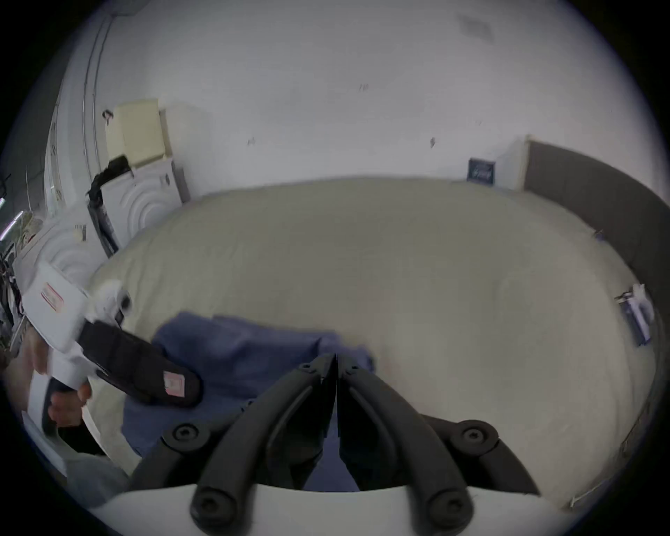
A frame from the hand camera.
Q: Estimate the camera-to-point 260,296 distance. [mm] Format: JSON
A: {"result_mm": 249}
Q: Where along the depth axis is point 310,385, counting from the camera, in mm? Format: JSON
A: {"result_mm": 74}
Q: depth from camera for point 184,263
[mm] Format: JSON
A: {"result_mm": 341}
